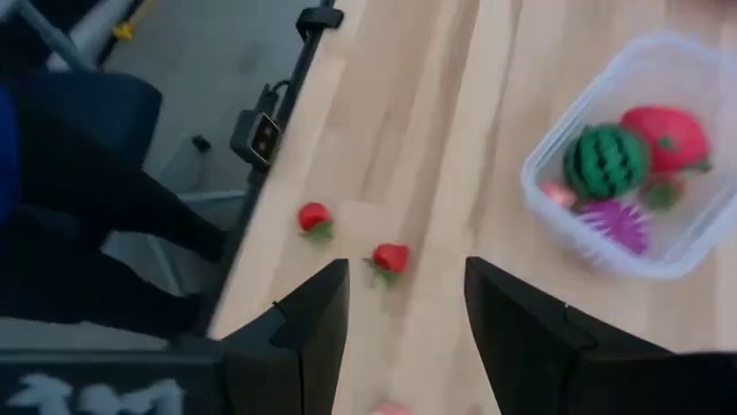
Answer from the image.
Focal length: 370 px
How far must you still advance to be level with the strawberries at 313,217? Give it in centimeters.
23.7

Lateral shift needed to align the end effector with the strawberries at 313,217? Give it in centimeters. Count right as positive.
-6.5

